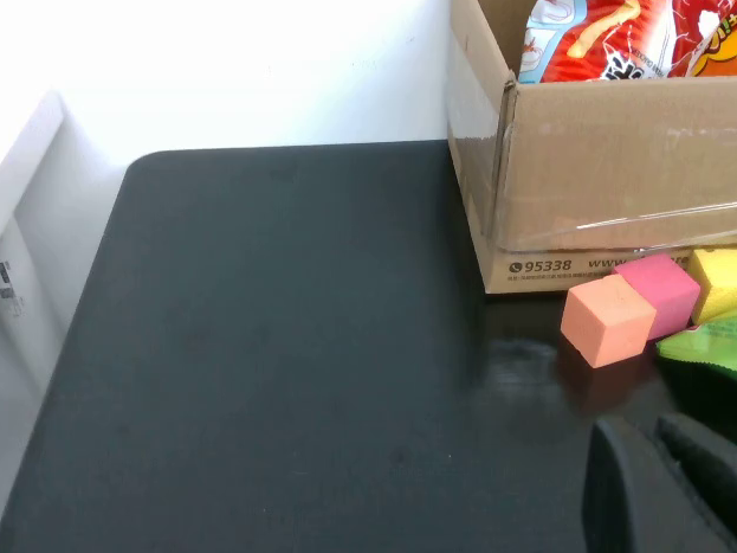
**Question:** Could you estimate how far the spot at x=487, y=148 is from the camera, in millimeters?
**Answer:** 426 millimeters

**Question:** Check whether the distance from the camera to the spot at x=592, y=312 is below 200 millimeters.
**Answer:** No

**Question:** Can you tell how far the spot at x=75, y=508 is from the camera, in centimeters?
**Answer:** 34.7 centimeters

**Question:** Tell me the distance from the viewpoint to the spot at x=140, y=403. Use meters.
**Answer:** 0.398 meters

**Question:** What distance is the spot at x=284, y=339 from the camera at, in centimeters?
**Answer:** 43.6 centimeters

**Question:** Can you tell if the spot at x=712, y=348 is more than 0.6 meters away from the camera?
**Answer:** No

